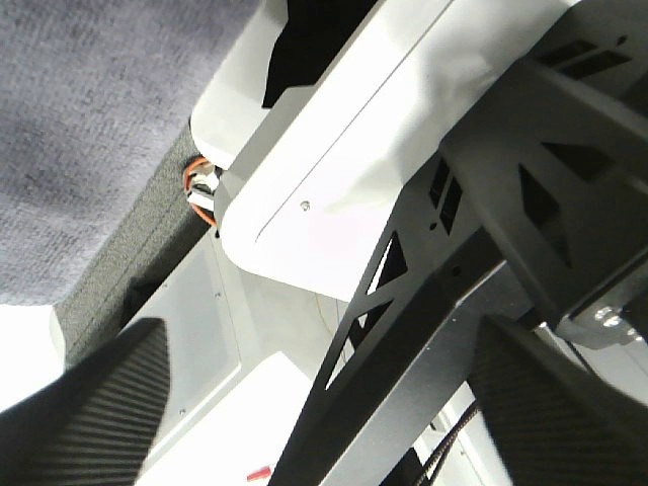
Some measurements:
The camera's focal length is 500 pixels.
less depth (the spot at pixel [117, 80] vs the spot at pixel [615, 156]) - The spot at pixel [117, 80].
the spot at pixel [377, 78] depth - 345 mm.
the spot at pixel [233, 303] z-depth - 853 mm.
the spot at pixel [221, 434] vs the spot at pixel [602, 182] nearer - The spot at pixel [602, 182].
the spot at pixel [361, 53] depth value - 327 mm.
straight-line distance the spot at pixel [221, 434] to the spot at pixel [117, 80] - 853 mm.
